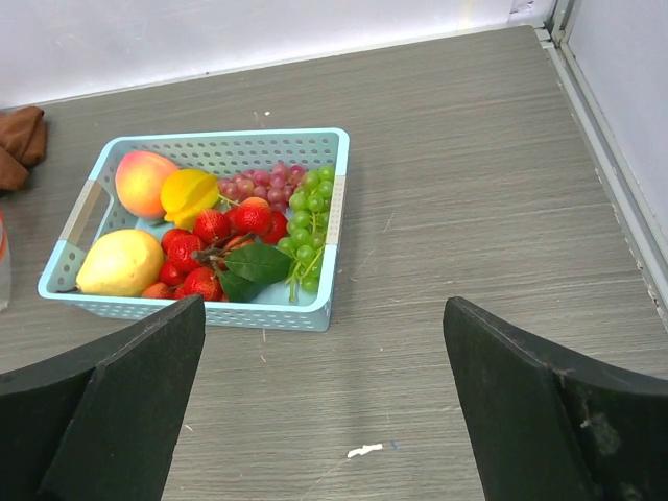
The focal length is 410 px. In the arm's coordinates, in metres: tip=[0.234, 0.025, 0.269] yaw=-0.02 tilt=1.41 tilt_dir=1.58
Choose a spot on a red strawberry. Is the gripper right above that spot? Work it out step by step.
Red strawberry: pixel (182, 251)
Going straight down, the gripper lands at: (374, 418)
Gap right in the picture ≈ -0.176 m
Gap up in the picture ≈ 0.148 m
Picture right, in the arm's axes = (cos(yaw), sin(yaw)) = (cos(-0.02), sin(-0.02)) = (1.000, -0.020)
Picture up, in the arm's axes = (-sin(yaw), cos(yaw)) = (0.020, 1.000)
Move = gap right × picture right + gap up × picture up = -0.176 × (1.000, -0.020) + 0.148 × (0.020, 1.000) = (-0.173, 0.152) m
Goal = tip + move = (0.234, 0.025) + (-0.173, 0.152) = (0.061, 0.177) m
Distance to move = √((-0.173)² + 0.152²) = 0.230 m
Lined up (within 0.02 m)? 0.230 ≥ 0.02, so no
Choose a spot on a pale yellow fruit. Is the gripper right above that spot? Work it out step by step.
Pale yellow fruit: pixel (123, 261)
Going straight down, the gripper lands at: (374, 418)
Gap right in the picture ≈ -0.243 m
Gap up in the picture ≈ 0.144 m
Picture right, in the arm's axes = (cos(yaw), sin(yaw)) = (cos(-0.02), sin(-0.02)) = (1.000, -0.020)
Picture up, in the arm's axes = (-sin(yaw), cos(yaw)) = (0.020, 1.000)
Move = gap right × picture right + gap up × picture up = -0.243 × (1.000, -0.020) + 0.144 × (0.020, 1.000) = (-0.240, 0.149) m
Goal = tip + move = (0.234, 0.025) + (-0.240, 0.149) = (-0.006, 0.174) m
Distance to move = √((-0.240)² + 0.149²) = 0.282 m
Lined up (within 0.02 m)? 0.282 ≥ 0.02, so no
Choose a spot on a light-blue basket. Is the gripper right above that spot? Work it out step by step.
Light-blue basket: pixel (223, 153)
Going straight down, the gripper lands at: (374, 418)
Gap right in the picture ≈ -0.159 m
Gap up in the picture ≈ 0.290 m
Picture right, in the arm's axes = (cos(yaw), sin(yaw)) = (cos(-0.02), sin(-0.02)) = (1.000, -0.020)
Picture up, in the arm's axes = (-sin(yaw), cos(yaw)) = (0.020, 1.000)
Move = gap right × picture right + gap up × picture up = -0.159 × (1.000, -0.020) + 0.290 × (0.020, 1.000) = (-0.153, 0.293) m
Goal = tip + move = (0.234, 0.025) + (-0.153, 0.293) = (0.081, 0.318) m
Distance to move = √((-0.153)² + 0.293²) = 0.331 m
Lined up (within 0.02 m)? 0.331 ≥ 0.02, so no
